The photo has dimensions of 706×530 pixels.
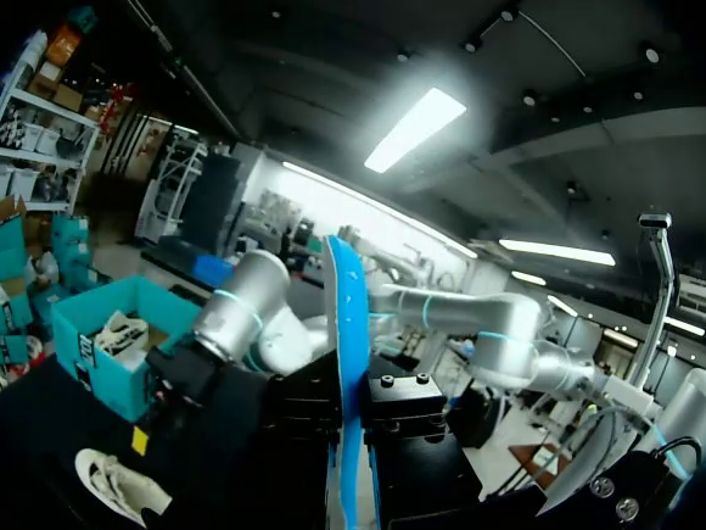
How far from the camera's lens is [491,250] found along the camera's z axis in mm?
4812

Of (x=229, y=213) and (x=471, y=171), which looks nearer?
(x=229, y=213)

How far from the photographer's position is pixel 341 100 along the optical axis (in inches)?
115.80

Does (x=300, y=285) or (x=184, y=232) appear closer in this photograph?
(x=184, y=232)

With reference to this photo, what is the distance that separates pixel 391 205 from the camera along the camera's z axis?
4.733m

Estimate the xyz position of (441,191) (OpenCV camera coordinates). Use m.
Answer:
(1.572, -1.293, 4.262)

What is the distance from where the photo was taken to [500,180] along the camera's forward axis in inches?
116.74

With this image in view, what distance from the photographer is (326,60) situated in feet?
7.338

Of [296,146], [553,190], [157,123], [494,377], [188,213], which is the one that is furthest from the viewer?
[296,146]

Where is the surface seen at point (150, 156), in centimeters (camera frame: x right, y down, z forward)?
(-326.5, -173.5, 290.5)

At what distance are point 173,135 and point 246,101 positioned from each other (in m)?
1.407

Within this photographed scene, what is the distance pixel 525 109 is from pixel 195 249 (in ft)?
9.927

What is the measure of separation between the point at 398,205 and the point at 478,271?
228.4 cm

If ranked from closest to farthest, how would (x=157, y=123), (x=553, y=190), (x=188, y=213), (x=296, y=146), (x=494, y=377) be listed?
(x=494, y=377) < (x=188, y=213) < (x=553, y=190) < (x=157, y=123) < (x=296, y=146)

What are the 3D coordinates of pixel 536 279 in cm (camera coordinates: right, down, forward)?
(420.3, 35.0, 481.6)

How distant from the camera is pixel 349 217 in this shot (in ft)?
15.832

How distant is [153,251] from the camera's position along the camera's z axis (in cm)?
134.0

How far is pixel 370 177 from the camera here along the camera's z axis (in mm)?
4719

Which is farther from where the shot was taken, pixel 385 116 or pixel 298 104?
pixel 298 104

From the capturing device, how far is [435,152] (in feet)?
10.407

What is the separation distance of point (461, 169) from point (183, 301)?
3292 mm

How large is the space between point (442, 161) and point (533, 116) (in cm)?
160.1

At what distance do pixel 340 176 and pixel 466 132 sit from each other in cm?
268.0
